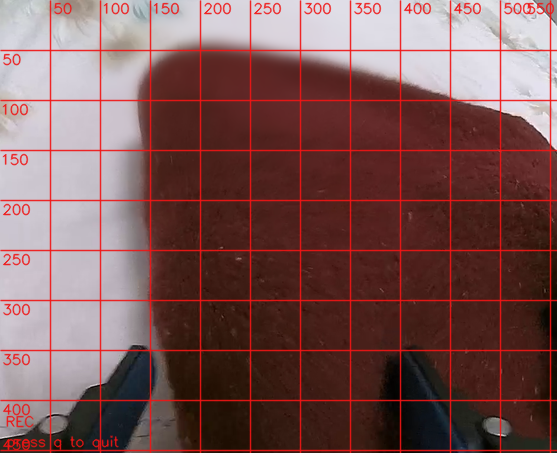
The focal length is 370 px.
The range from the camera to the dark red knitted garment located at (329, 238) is 5 in.
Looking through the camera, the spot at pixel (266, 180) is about 5 in away.
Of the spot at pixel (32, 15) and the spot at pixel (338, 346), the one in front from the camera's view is the spot at pixel (338, 346).
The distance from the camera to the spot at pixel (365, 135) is 6 in.
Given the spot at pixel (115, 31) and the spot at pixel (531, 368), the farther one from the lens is the spot at pixel (115, 31).
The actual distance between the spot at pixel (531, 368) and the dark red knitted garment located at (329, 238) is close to 4 in.
